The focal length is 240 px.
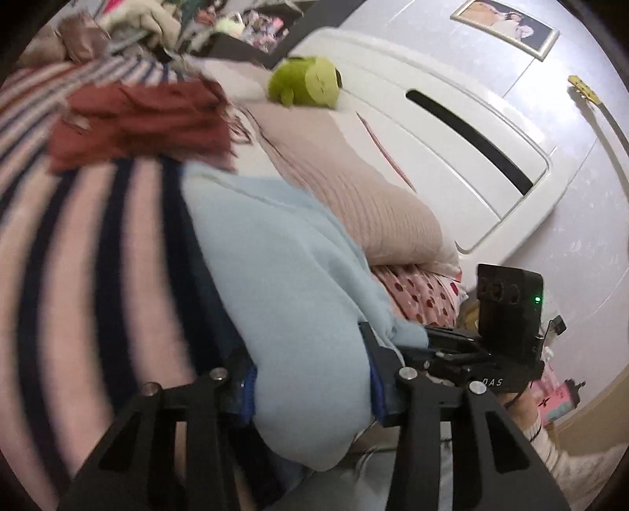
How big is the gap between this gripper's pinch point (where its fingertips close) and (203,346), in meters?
0.076

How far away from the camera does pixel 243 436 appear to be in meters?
0.111

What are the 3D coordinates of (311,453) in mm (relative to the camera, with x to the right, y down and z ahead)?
(-1, 80, 79)

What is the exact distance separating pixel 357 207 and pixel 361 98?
0.732 meters

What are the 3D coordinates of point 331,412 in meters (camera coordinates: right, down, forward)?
(0.007, 0.058, 0.082)

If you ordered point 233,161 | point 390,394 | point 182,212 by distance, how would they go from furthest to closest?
point 233,161, point 182,212, point 390,394

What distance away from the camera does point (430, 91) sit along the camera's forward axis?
60.7 centimetres

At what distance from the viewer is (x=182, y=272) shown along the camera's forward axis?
17.2 centimetres

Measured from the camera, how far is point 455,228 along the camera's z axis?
600 millimetres

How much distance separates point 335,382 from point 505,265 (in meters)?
0.681

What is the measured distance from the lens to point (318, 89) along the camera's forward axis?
24.48 inches

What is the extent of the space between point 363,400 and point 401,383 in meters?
0.018

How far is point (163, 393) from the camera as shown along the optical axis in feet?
0.225

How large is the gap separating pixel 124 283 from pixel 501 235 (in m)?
0.765

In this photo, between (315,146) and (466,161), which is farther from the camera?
(466,161)

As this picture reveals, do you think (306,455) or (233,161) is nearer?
(306,455)

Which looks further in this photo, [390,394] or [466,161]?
[466,161]

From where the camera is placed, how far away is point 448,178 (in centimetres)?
60.6

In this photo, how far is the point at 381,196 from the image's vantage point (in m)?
0.363

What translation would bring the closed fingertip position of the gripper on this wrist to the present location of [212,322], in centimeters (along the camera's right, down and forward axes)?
(-7.2, 0.6, 2.7)

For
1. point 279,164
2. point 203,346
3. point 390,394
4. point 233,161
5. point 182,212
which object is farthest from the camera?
point 279,164

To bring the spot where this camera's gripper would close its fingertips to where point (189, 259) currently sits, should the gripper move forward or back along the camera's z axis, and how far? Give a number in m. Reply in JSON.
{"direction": "forward", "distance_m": 0.054}

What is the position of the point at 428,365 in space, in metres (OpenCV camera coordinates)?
(0.093, 0.082, 0.168)

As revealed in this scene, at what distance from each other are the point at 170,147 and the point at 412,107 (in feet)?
2.544

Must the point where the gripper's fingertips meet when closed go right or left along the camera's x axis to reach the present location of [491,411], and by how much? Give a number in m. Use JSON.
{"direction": "right", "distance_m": 0.061}

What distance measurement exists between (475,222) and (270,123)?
61.1 cm

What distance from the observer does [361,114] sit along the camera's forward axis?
77.3 cm
